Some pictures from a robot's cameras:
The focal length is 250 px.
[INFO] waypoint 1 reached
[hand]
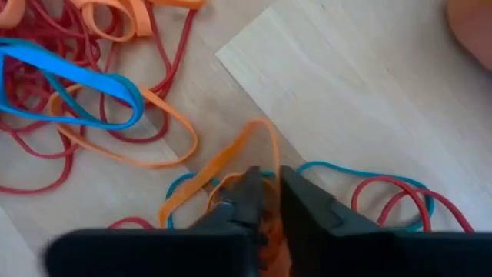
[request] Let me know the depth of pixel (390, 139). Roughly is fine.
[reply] 12 cm.
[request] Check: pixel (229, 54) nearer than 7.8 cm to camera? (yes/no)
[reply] No.
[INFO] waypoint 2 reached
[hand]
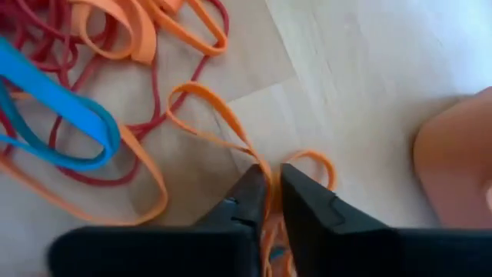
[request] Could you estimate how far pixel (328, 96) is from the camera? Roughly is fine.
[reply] 13 cm.
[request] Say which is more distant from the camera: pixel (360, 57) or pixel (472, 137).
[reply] Pixel (360, 57).
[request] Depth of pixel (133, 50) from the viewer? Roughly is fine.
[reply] 10 cm.
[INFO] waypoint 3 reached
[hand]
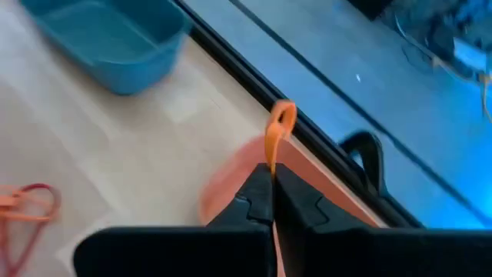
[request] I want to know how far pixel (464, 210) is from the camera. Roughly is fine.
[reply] 147 cm.
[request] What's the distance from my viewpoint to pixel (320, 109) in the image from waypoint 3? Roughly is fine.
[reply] 157 cm.
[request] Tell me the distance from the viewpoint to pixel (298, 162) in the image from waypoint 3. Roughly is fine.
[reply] 24 cm.
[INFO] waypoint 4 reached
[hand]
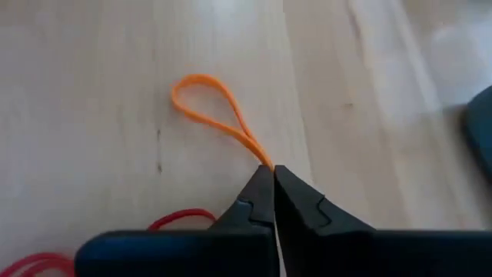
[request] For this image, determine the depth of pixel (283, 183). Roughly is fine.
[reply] 8 cm.
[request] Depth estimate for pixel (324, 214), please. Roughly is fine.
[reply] 6 cm.
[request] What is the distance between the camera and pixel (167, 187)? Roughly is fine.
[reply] 12 cm.
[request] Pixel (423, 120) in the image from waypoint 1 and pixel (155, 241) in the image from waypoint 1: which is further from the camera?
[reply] Pixel (423, 120) in the image from waypoint 1.
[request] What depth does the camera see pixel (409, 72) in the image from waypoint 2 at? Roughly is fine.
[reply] 14 cm.
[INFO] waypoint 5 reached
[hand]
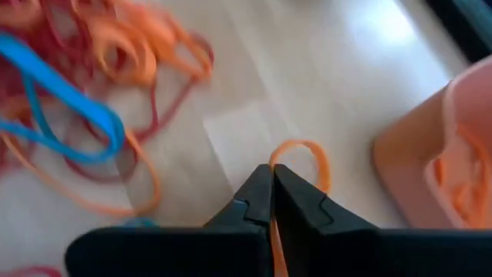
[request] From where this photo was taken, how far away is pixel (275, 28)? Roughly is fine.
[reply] 18 cm.
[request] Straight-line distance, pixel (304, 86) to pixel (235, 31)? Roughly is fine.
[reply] 6 cm.
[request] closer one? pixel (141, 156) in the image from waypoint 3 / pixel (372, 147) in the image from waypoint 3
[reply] Pixel (141, 156) in the image from waypoint 3.
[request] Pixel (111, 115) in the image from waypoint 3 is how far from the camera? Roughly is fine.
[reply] 25 cm.
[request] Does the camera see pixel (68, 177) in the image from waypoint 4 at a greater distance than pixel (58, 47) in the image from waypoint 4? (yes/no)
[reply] No.
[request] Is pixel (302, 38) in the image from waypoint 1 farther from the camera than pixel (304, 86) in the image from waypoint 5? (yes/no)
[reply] No.
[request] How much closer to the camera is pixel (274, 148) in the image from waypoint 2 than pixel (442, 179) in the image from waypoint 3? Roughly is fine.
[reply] 142 cm.
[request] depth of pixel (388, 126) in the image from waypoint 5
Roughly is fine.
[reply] 18 cm.
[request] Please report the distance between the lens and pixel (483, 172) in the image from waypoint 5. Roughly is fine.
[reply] 17 cm.
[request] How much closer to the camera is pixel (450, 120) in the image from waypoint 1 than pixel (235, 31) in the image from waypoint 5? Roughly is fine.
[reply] 5 cm.
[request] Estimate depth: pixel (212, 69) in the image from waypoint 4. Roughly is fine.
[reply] 14 cm.
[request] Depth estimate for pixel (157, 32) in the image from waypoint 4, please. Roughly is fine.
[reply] 14 cm.
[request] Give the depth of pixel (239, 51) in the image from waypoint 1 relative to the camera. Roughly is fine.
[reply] 13 cm.
